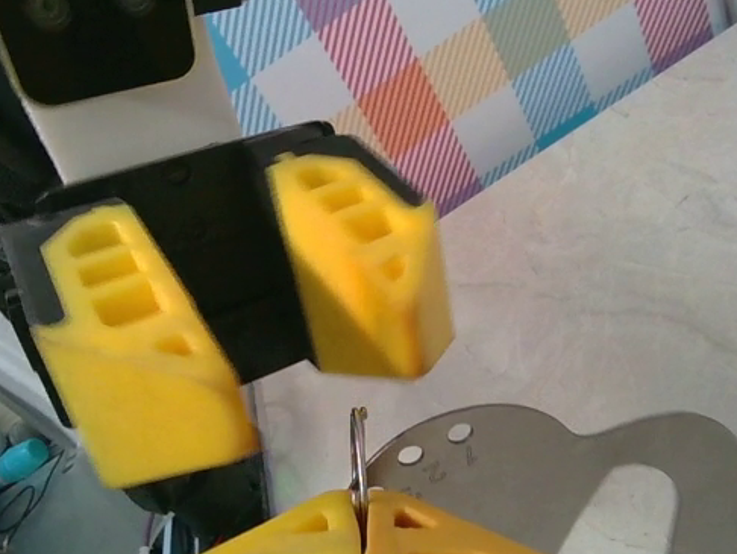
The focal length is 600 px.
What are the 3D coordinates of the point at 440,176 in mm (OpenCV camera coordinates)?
(92, -128, 774)

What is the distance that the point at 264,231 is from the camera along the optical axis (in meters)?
0.165

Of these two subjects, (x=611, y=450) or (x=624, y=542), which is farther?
(x=611, y=450)

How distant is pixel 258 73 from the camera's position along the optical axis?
2.185ft

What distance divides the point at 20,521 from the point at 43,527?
58mm

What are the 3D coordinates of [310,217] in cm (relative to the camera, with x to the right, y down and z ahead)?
(-1.3, -1.3, 13.4)

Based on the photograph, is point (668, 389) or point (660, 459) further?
point (668, 389)

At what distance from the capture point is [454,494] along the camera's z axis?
0.425 meters

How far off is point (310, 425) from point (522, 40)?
513 mm

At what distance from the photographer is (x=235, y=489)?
48.3 centimetres

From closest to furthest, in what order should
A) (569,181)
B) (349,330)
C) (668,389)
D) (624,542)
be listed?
(349,330)
(624,542)
(668,389)
(569,181)

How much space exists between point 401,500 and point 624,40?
81.1 centimetres

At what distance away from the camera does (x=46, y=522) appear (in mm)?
675

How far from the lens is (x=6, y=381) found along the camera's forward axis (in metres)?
0.410

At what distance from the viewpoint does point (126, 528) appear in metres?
0.588

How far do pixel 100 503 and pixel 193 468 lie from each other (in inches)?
25.94

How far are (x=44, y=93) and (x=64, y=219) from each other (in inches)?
1.27

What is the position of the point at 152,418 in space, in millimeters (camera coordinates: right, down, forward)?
(-34, 22, 92)

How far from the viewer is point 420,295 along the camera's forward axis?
108mm

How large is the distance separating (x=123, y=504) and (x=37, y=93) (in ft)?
1.961

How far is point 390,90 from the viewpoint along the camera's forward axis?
2.333 ft

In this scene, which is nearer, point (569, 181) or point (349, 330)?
point (349, 330)

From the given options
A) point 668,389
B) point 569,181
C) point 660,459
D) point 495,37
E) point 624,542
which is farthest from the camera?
point 495,37
